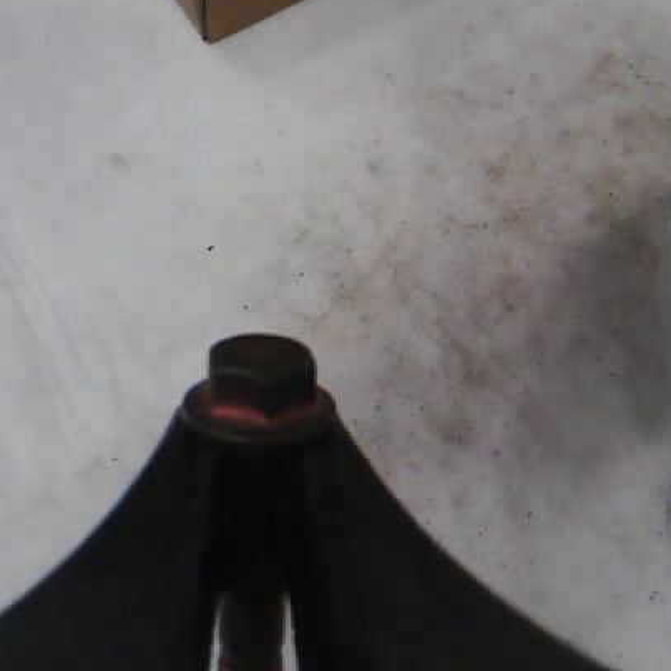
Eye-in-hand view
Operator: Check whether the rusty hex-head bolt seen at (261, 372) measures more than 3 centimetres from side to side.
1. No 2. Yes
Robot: 1.
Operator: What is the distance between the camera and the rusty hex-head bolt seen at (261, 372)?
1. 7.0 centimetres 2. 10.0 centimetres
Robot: 2.
